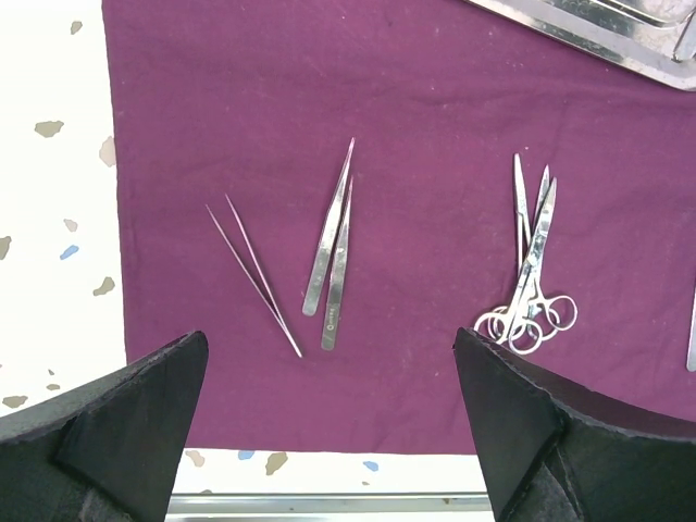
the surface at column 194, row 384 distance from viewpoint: 13 cm
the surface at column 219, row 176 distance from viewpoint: 29 cm
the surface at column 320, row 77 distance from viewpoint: 28 cm
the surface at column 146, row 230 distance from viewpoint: 30 cm
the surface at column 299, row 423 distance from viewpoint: 34 cm
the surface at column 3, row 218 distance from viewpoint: 29 cm
